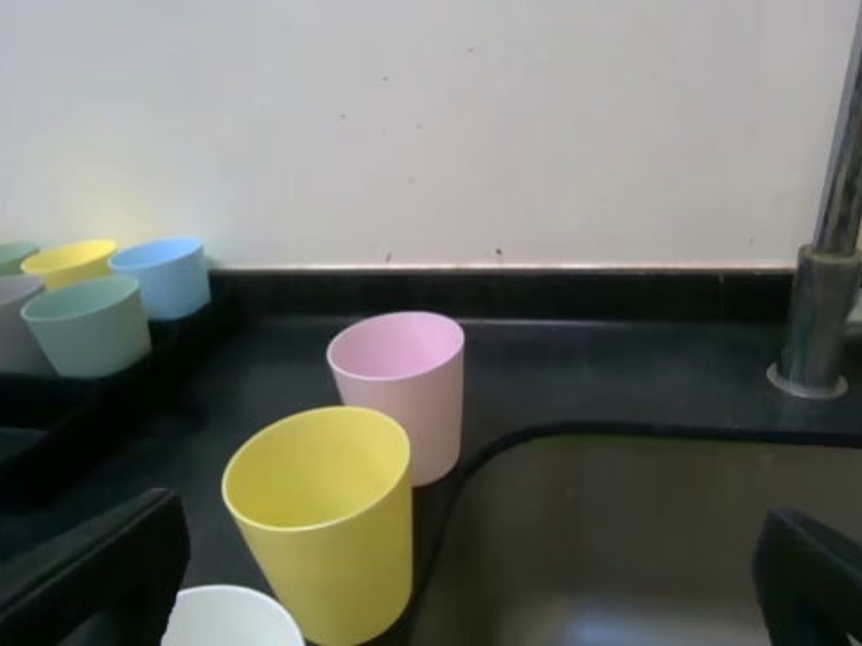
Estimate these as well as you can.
end effector lateral offset to the tap at column 853, row 178: 212 millimeters to the right
